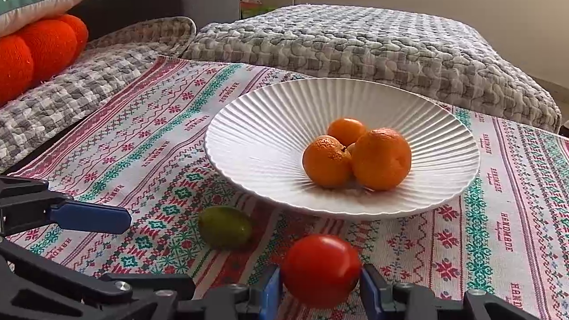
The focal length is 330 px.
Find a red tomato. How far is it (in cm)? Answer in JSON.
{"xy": [321, 267], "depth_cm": 12.8}
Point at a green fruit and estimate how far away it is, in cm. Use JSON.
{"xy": [225, 227], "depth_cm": 18.8}
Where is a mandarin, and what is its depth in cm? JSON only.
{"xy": [380, 155], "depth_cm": 20.5}
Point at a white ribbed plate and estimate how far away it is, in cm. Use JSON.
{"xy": [257, 139], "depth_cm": 26.0}
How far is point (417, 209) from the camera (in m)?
0.171
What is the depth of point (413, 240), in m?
0.205
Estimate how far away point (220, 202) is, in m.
0.226
